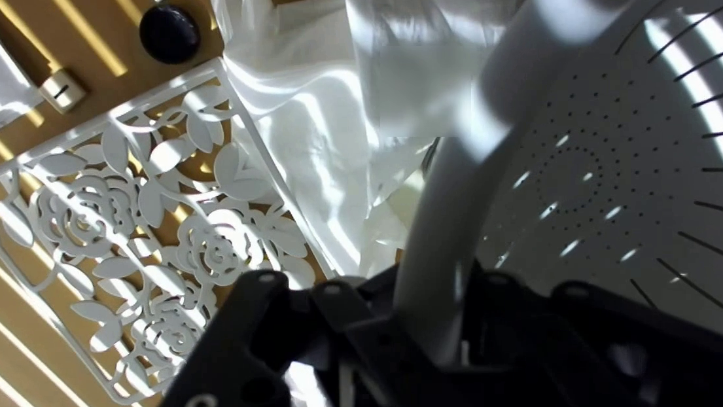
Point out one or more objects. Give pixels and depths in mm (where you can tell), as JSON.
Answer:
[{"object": "white openwork flower panel", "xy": [221, 247], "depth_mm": 277}, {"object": "clear plastic bag", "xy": [309, 135]}]

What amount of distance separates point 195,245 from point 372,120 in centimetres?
13.1

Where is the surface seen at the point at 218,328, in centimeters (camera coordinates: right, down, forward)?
(-3.1, 2.7, 10.4)

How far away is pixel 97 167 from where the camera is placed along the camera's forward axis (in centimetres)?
25.2

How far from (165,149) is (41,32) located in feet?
0.320

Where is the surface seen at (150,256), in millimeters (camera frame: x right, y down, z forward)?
(-122, 30, 274)

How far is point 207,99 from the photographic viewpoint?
0.819 ft

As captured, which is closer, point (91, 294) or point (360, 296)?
point (360, 296)

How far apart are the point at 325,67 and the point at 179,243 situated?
5.10 inches

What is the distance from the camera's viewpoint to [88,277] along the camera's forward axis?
269mm

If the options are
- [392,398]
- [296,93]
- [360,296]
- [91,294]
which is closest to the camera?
[392,398]

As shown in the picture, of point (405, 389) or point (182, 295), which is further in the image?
point (182, 295)

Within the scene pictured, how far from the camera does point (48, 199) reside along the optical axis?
0.251 meters

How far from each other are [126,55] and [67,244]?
0.111 m

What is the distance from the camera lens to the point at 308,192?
26.8 centimetres

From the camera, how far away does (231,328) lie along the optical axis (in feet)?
0.342

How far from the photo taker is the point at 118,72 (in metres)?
0.273

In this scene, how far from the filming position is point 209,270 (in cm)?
28.4
